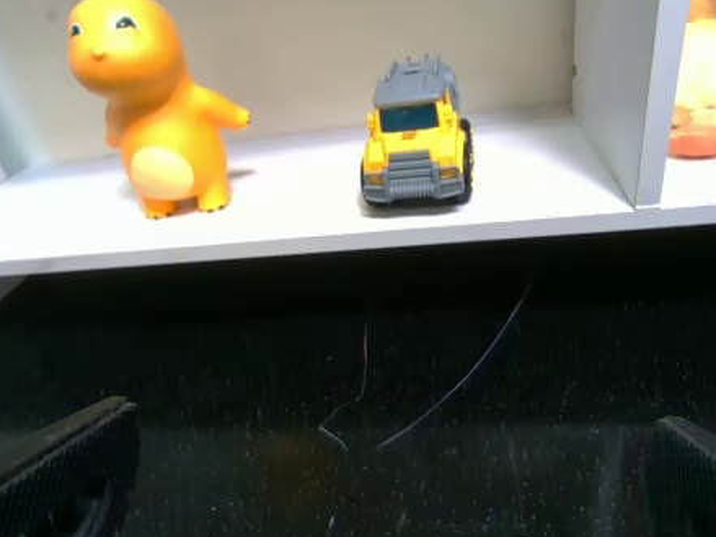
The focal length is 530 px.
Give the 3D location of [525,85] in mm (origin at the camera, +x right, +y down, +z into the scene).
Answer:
(138, -150, 434)

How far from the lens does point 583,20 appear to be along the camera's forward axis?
1.187ft

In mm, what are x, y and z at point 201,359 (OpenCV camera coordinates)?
(-111, 65, 375)

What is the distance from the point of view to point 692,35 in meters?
0.307

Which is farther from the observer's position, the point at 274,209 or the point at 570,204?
the point at 274,209

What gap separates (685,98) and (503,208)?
5.41 inches

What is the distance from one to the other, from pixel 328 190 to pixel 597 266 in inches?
8.17

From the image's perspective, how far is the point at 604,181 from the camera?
305 millimetres

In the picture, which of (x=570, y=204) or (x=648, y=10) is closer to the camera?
(x=648, y=10)

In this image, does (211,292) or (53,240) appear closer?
(53,240)

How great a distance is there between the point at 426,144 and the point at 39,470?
24.4cm

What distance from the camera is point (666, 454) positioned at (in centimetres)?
8.9

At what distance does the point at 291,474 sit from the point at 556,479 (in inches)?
5.28

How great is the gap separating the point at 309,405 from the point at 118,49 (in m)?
0.227

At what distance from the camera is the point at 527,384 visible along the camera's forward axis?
0.998 ft

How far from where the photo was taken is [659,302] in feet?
1.134

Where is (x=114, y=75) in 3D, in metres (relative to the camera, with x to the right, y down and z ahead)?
(-0.134, -0.106, 0.294)

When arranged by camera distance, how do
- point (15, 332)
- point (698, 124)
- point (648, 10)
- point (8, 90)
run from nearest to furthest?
point (648, 10) → point (698, 124) → point (15, 332) → point (8, 90)

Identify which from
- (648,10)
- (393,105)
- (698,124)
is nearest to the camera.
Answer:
(648,10)

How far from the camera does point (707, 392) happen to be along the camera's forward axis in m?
0.278

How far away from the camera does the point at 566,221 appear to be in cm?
28.1

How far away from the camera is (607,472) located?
248 mm

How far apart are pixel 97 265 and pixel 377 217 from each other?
18.5 cm
